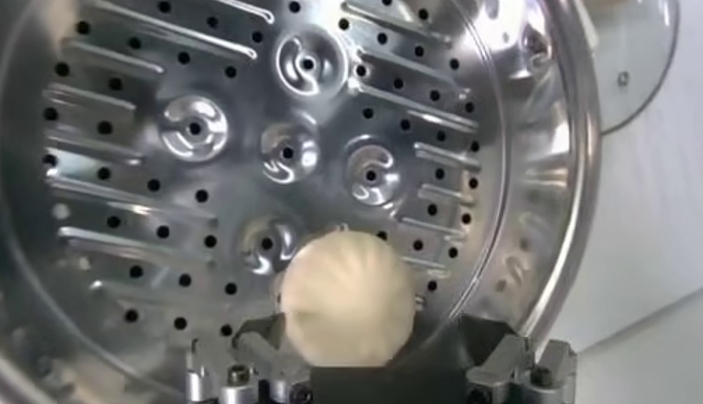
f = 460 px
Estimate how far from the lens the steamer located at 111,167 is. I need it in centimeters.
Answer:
It's about 23.5 cm away.
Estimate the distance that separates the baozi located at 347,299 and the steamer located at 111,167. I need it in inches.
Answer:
They're about 5.5 in apart.
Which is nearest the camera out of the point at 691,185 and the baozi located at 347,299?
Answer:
The baozi located at 347,299.
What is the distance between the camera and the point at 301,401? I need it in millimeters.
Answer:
Approximately 143 mm.
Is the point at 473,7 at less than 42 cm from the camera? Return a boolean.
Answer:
True
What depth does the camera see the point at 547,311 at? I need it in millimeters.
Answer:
I'd estimate 220 mm.
